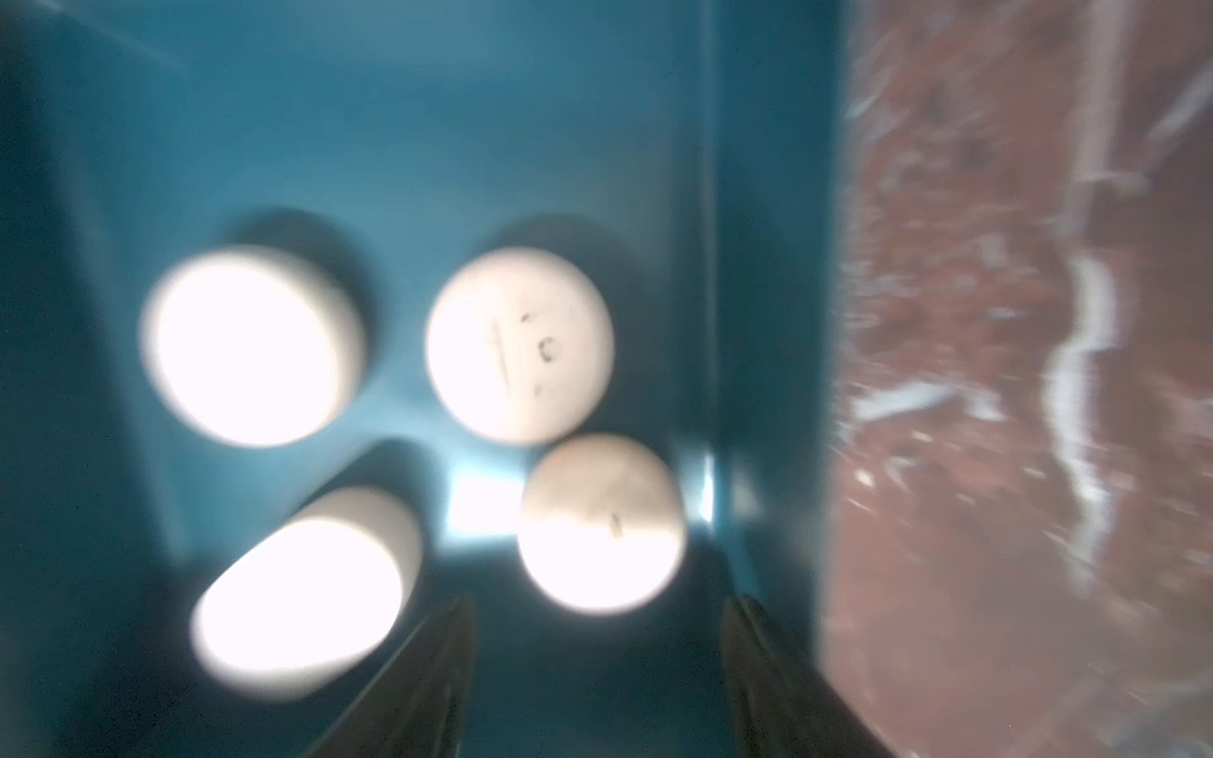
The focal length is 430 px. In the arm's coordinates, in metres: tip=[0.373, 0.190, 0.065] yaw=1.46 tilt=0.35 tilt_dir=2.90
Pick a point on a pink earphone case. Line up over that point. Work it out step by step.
Pink earphone case: pixel (601, 522)
Where the gripper would land: (594, 554)
Offset right in the image: about 0.002 m
Offset up in the image: about 0.009 m
Image right, in the arm's axes = (cos(yaw), sin(yaw)) = (cos(1.46), sin(1.46)) = (0.111, 0.994)
Image up, in the arm's axes = (-sin(yaw), cos(yaw)) = (-0.994, 0.111)
Move = offset right * image right + offset up * image up = 0.002 * (0.111, 0.994) + 0.009 * (-0.994, 0.111) = (-0.009, 0.003) m
Target = tip + move = (0.373, 0.190) + (-0.009, 0.003) = (0.364, 0.193) m
Distance to move = sqrt((-0.009)^2 + 0.003^2) = 0.009 m
Lined up to begin with (within 0.02 m)? 0.009 < 0.02, so yes
